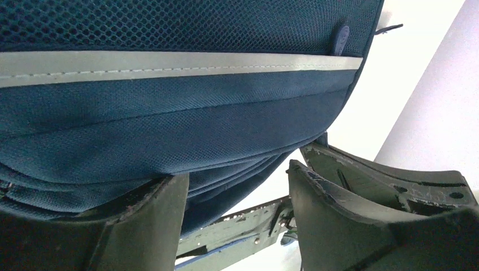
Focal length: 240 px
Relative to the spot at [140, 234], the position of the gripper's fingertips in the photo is higher.
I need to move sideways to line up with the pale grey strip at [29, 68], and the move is 2.4 inches left.
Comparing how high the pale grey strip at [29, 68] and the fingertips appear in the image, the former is higher.
